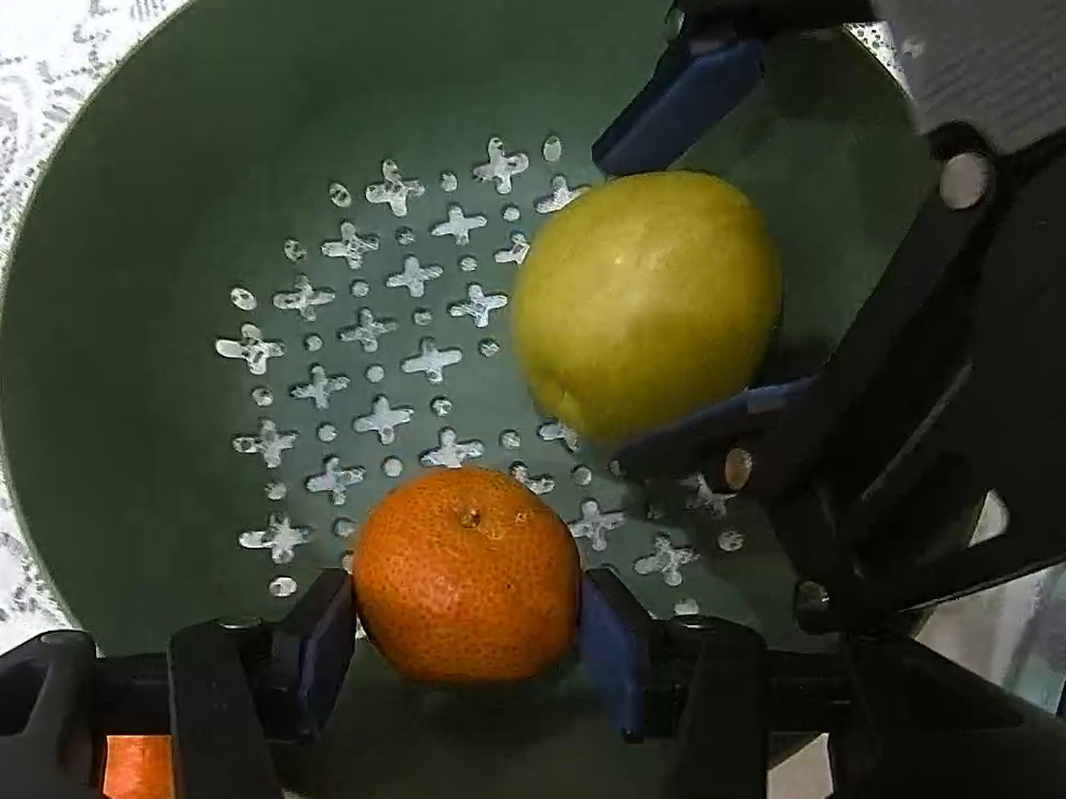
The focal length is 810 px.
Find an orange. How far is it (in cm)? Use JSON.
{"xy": [461, 570], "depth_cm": 13.4}
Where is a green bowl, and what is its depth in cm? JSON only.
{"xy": [336, 122], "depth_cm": 21.0}
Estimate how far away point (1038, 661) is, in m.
0.182
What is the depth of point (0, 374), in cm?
13.5
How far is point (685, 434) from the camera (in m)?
0.147
